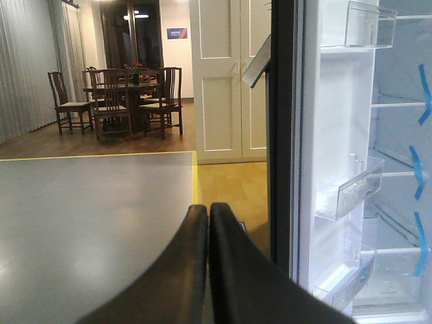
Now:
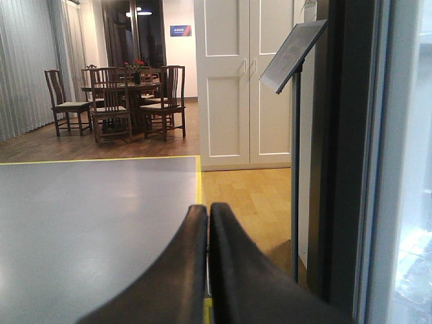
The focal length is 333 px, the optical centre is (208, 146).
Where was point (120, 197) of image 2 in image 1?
[123, 187]
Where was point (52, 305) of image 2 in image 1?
[70, 271]
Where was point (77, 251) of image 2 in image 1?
[88, 230]
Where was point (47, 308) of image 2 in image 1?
[66, 274]
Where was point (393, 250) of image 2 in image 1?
[311, 181]
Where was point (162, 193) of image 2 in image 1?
[161, 183]
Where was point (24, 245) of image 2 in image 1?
[40, 227]
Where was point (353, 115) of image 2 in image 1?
[285, 99]
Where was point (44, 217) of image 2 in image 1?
[55, 204]
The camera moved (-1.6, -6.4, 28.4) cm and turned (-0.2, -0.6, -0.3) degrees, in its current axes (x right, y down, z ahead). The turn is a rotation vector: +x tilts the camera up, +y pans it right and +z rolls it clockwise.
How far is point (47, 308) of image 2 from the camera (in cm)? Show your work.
Match in image 1: (66, 274)
Lens distortion: small
Corrected for the turn = (66, 274) rotated by (0.2, 0.6, 0.3) degrees = (70, 271)
Shift in y = 271 − 308 = -37 px
Pixels from centre = 271 − 146 = 125 px
Depth = (focal length × move down − pixels from centre × move ahead) ÷ shift = (333 × (-6.4) − 125 × 28.4) ÷ (-37) = (-2131.2 − 3550) ÷ (-37) = -5681.2 ÷ (-37) = 153.5 cm
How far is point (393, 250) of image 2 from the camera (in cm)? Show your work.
Match in image 1: (311, 181)
Lens distortion: small
Corrected for the turn = (311, 181) rotated by (0.2, 0.6, 0.3) degrees = (315, 180)
Shift in x = 315 − 393 = -78 px
Pixels from centre = 315 − 208 = 107 px
Depth = (focal length × move right − pixels from centre × move ahead) ÷ shift = (333 × (-1.6) − 107 × 28.4) ÷ (-78) = (-532.8 − 3038.8) ÷ (-78) = -3571.6 ÷ (-78) = 45.8 cm
